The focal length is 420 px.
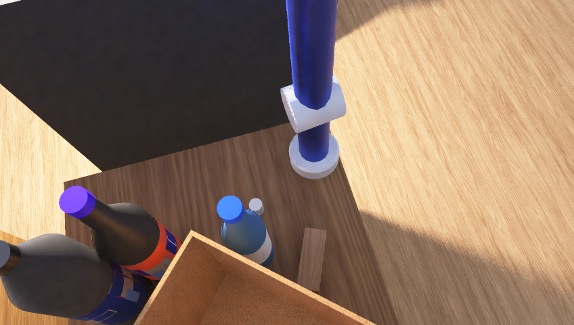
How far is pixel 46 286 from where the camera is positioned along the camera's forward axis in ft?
1.446

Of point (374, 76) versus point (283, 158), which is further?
point (374, 76)

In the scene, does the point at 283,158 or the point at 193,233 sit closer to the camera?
the point at 193,233

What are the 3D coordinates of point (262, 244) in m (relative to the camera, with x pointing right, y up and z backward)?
(-0.034, -0.116, -0.588)

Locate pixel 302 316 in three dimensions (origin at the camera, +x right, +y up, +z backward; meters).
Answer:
(0.024, -0.239, -0.649)

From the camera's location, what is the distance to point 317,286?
0.633m

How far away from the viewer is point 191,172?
2.529 feet

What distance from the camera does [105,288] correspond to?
1.726 feet

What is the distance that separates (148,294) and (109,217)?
0.230 meters

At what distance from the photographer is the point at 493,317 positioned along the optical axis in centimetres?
133.7

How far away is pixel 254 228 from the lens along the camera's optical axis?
0.548 meters

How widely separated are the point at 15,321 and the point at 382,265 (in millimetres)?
1052

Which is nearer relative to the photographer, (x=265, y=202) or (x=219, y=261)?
(x=219, y=261)

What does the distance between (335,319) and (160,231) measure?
26.2cm

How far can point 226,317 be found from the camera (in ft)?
2.153

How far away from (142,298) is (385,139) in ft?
3.947

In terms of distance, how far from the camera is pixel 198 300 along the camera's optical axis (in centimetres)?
60.7

